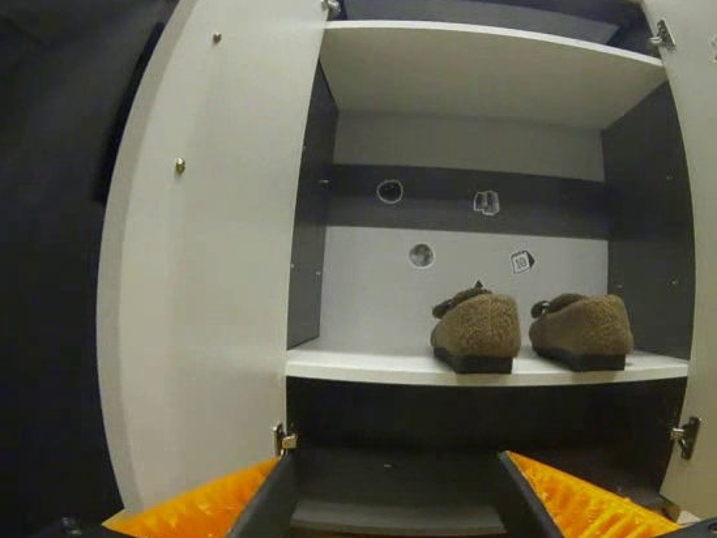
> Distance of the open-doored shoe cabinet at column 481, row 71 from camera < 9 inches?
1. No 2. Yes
1
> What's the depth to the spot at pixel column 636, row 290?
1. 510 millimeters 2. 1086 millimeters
1
